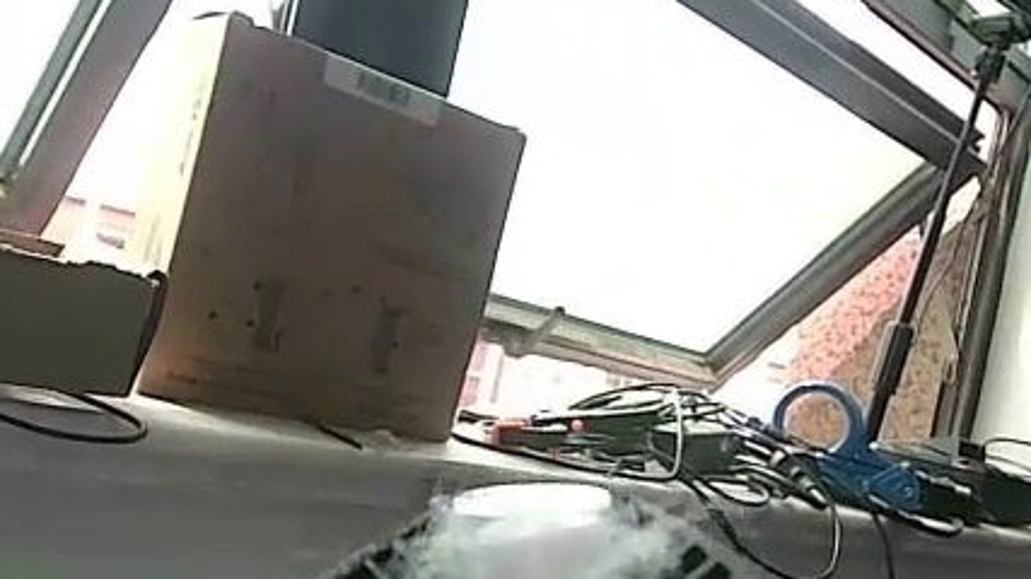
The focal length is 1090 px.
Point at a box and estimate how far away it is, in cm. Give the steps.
Location: (324, 206)
Opposite edges: (149, 192), (489, 283)
Apparent size = √((489 − 149)² + (283 − 192)²) = 352 px
True size ≈ 21.0 cm
Distance from the camera = focal length × true size ÷ apparent size = 1090 × 21.0 ÷ 352 = 65.0 cm
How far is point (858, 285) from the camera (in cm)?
187.8
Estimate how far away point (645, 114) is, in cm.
139.8
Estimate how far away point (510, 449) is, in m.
0.731
